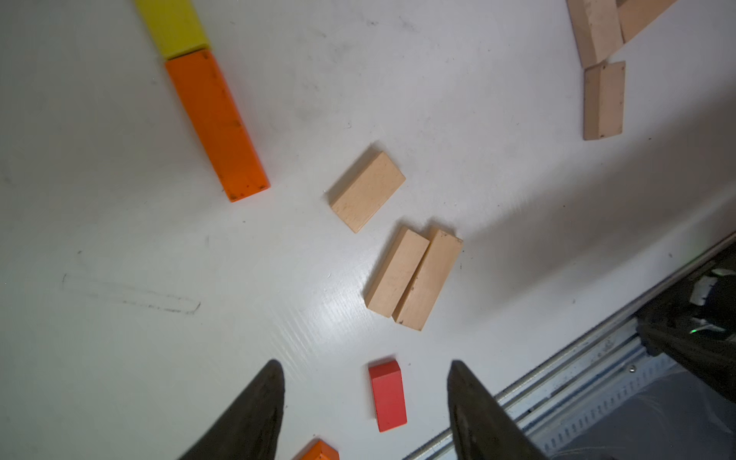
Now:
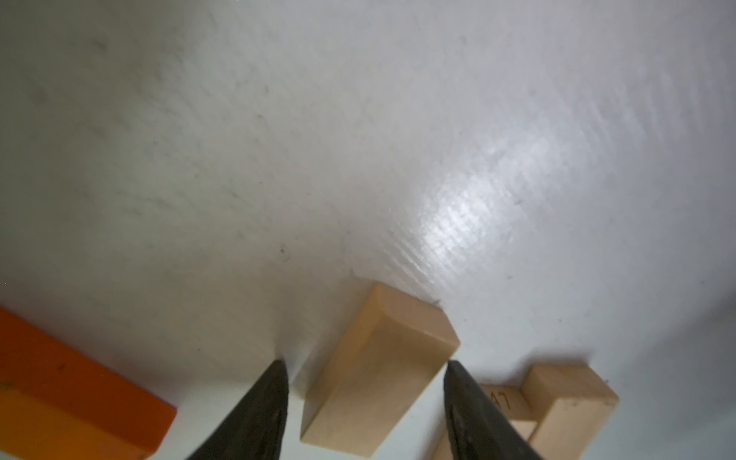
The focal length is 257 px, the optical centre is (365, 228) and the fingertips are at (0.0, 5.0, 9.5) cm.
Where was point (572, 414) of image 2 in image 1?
[444, 240]
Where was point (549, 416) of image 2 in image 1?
[435, 238]
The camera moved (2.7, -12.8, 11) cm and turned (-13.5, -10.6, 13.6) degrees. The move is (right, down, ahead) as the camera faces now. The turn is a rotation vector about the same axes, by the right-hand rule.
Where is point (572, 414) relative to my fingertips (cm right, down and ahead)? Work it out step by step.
Match in image 1: (444, 240)
Lens distortion: small
With the camera's turn undone = (444, 240) rotated by (13.5, 10.6, -13.6) degrees = (496, 150)
Shift in y = 150 - 414 = -264 px
Pixels from centre = 150 - 228 = -78 px
Depth = (focal length * move down - pixels from centre * move ahead) / shift = (257 * (-12.8) - (-78) * 11) / (-264) = (-3289.6 - (-858)) / (-264) = -2431.6 / (-264) = 9.2 cm
Right of the camera ~ 7.4 cm
Down from the camera ~ 6.3 cm
Offset = (right, down, depth) - fingertips = (7.4, 6.3, 9.2) - (0.0, 5.0, 9.5) = (7.4, 1.3, -0.3) cm
If I closed now, would that point be between the fingertips? no
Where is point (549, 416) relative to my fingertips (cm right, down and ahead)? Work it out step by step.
Match in image 1: (435, 238)
Lens distortion: small
With the camera's turn undone = (435, 238) rotated by (13.5, 10.6, -13.6) degrees = (485, 151)
Shift in y = 151 - 416 = -265 px
Pixels from centre = 151 - 228 = -77 px
Depth = (focal length * move down - pixels from centre * move ahead) / shift = (257 * (-12.8) - (-77) * 11) / (-265) = (-3289.6 - (-847)) / (-265) = -2442.6 / (-265) = 9.2 cm
Right of the camera ~ 6.6 cm
Down from the camera ~ 6.3 cm
Offset = (right, down, depth) - fingertips = (6.6, 6.3, 9.2) - (0.0, 5.0, 9.5) = (6.6, 1.3, -0.3) cm
If I closed now, would that point be between the fingertips? no
